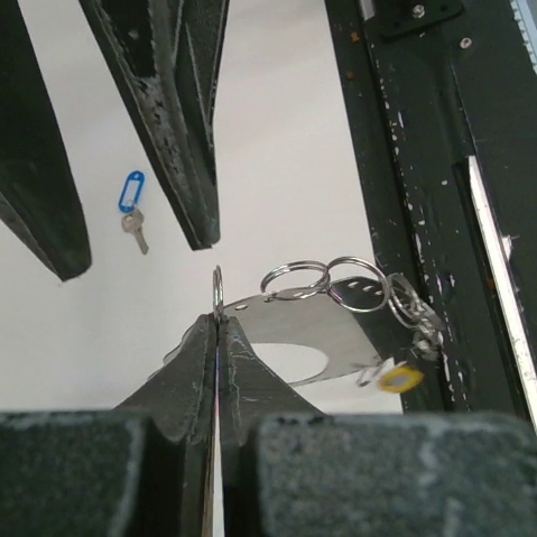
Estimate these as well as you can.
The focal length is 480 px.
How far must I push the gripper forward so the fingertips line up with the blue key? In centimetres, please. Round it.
Estimated 31cm.
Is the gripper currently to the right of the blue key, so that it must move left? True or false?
true
